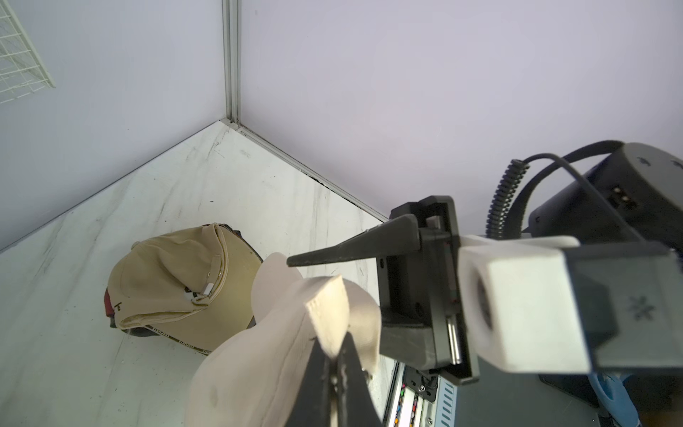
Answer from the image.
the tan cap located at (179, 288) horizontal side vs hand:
left
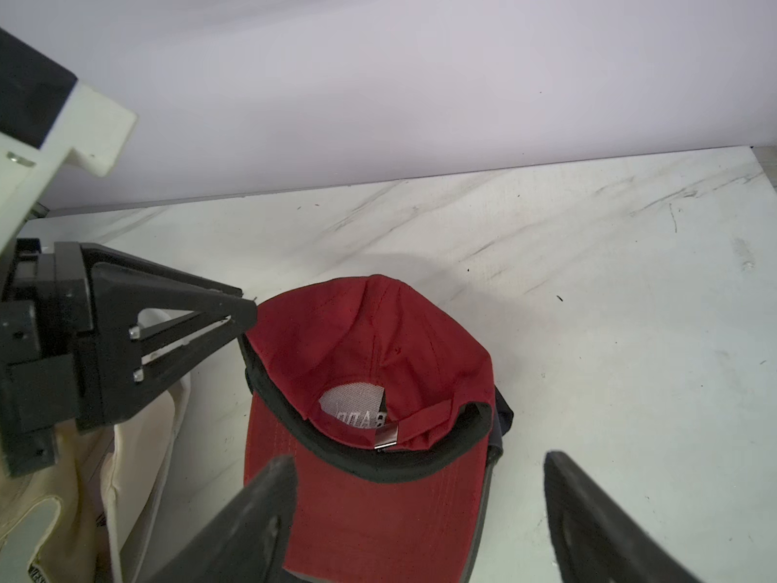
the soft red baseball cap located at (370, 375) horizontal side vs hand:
left
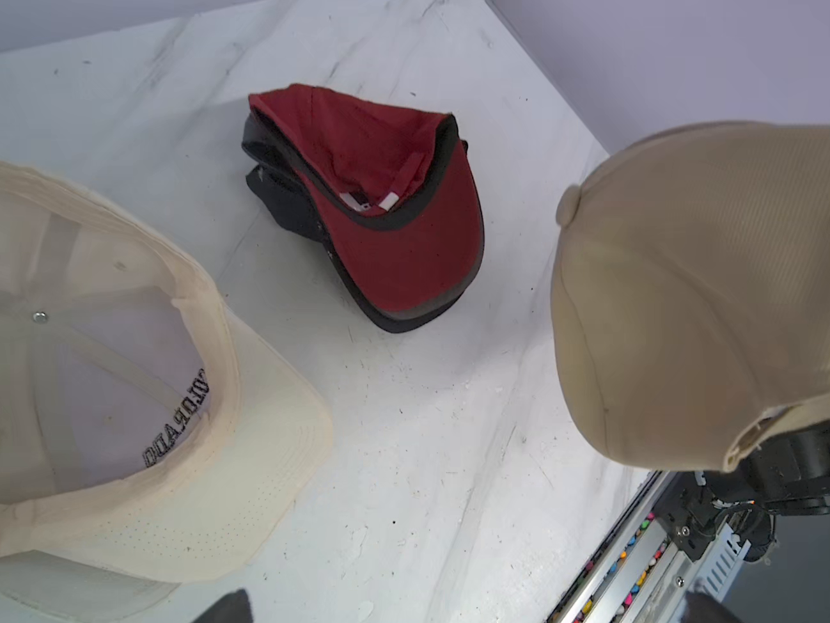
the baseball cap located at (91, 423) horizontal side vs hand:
left
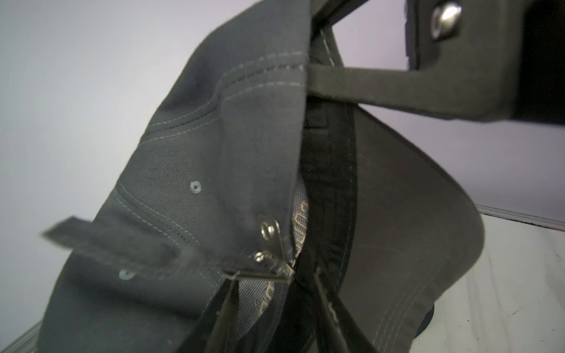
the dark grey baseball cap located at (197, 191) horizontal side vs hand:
left
